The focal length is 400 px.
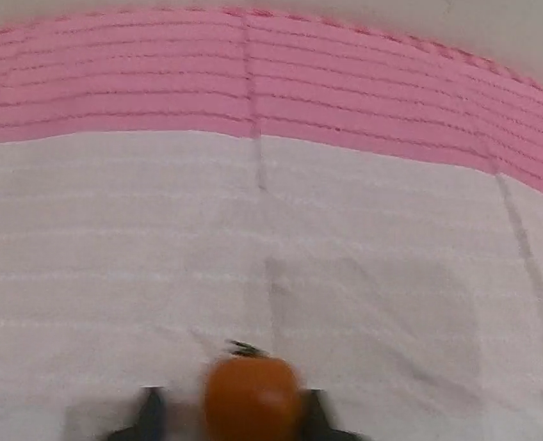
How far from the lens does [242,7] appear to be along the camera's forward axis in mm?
276

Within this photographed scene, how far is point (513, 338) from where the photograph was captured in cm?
15.3

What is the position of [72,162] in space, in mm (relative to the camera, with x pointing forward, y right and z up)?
(167, -91, 30)

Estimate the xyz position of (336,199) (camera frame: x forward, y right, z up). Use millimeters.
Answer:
(177, 29, 10)

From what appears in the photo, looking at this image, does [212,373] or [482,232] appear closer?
[212,373]

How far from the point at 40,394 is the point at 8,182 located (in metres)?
0.10

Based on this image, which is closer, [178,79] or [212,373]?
[212,373]

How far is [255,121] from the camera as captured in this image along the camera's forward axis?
7.83 inches

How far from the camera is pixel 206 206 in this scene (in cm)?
16.3

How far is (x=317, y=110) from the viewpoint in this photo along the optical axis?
212mm

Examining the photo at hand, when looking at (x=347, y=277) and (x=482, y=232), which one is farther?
(x=482, y=232)

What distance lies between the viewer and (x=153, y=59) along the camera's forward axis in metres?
0.22

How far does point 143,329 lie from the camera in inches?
5.06

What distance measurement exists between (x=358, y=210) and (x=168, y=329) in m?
0.10

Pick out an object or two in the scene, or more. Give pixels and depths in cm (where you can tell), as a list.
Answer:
- pink cloth band (249, 80)
- orange persimmon (252, 409): 9.7 cm

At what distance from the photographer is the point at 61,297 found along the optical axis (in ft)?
0.42

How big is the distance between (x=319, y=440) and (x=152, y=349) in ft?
0.22

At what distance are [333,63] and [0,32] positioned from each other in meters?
0.26
